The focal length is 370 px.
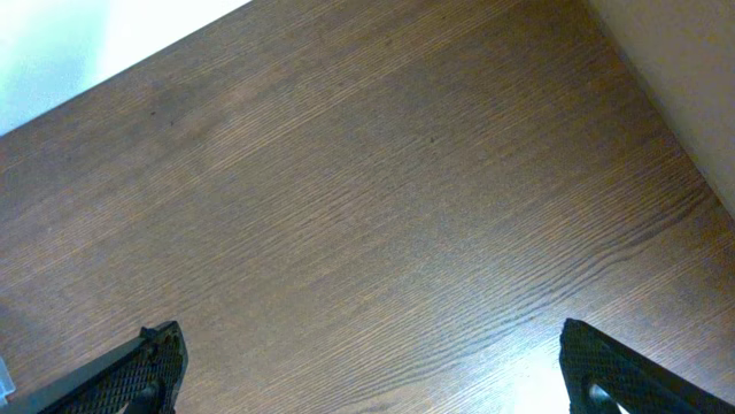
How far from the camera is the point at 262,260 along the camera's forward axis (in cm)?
35.9

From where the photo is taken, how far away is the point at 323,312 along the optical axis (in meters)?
0.350

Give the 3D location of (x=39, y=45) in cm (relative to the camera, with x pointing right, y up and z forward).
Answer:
(-27.8, 13.7, 31.7)

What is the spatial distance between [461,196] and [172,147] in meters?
0.293

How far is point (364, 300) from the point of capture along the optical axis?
35.0cm

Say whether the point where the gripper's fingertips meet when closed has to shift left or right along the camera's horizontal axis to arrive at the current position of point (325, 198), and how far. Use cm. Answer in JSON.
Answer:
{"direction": "left", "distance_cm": 3.7}

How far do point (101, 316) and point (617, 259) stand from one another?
19.46 inches

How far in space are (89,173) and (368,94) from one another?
0.296m

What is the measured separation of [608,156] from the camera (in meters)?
0.359

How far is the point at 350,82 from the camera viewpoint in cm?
38.0

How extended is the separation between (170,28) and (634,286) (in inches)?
20.22

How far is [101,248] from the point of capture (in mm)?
366

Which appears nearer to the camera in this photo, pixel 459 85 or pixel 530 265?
pixel 530 265

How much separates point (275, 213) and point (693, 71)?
396 millimetres

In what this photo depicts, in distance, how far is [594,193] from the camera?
1.165ft

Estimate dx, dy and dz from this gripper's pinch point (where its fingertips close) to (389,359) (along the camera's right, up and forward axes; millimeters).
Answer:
(24, -106, 247)

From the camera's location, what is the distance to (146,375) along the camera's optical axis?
7.9 cm

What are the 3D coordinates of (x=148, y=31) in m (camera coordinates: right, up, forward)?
(-0.211, 0.170, 0.362)

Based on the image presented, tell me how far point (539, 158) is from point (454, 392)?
235mm

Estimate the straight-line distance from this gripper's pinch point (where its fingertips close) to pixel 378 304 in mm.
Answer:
261

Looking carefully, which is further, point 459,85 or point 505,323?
point 459,85

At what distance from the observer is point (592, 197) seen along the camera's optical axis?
0.355 meters

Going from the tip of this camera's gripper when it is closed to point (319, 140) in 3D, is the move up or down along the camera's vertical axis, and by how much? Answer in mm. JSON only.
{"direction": "up", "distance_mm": 99}

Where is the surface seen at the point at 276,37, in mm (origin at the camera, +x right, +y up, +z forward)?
(-92, 176, 389)
